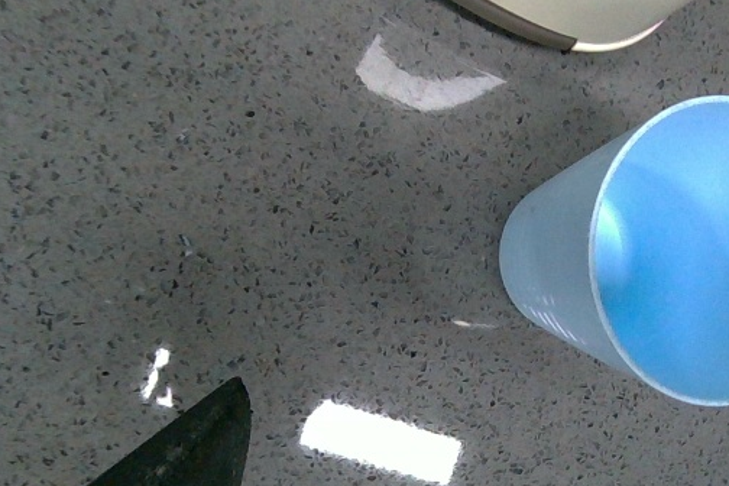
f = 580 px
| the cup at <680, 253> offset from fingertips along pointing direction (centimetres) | 10 |
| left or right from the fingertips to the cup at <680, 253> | right |
